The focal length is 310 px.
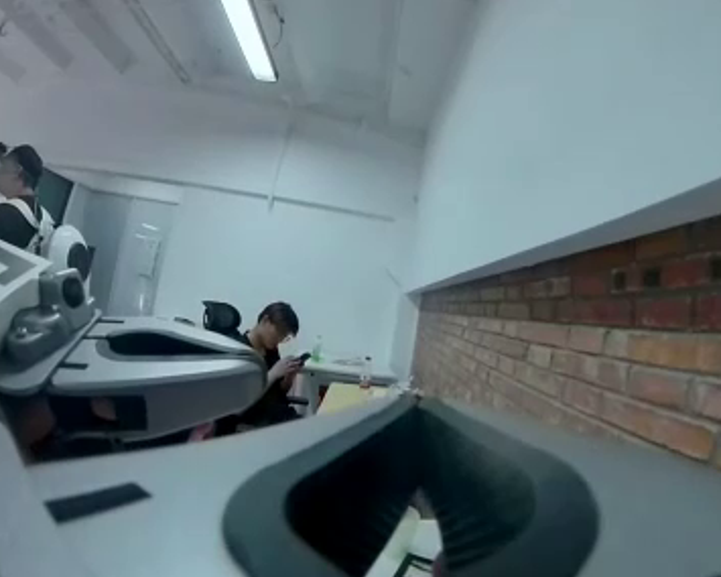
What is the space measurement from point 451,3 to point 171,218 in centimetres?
288.6

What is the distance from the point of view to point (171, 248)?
2756mm

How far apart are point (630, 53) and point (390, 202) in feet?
8.270

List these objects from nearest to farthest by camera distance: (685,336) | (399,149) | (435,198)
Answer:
1. (685,336)
2. (435,198)
3. (399,149)

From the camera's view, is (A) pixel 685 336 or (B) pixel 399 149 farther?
(B) pixel 399 149

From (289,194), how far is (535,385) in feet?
8.489

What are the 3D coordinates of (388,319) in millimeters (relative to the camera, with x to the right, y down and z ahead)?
(237, 272, 2655)

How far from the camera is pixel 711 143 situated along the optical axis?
150 millimetres

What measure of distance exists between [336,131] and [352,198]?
0.713m

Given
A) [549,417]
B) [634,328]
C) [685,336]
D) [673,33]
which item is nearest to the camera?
[673,33]

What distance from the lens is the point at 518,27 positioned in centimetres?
65.0

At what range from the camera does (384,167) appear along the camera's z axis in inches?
107.95

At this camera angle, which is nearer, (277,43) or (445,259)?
(445,259)

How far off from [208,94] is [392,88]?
6.619 feet

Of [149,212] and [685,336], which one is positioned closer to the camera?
[685,336]

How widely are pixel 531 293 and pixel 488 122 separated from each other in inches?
23.29

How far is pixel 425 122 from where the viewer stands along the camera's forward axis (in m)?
2.578

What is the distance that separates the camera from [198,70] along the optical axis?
2.583 metres

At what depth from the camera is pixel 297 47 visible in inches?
80.16

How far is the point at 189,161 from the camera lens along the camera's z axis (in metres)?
2.788

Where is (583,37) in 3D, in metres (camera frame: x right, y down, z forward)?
(0.377, -0.448, 0.347)

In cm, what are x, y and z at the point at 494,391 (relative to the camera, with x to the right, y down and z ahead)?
(40.8, 33.4, 89.6)

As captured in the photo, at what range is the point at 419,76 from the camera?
199.5 cm
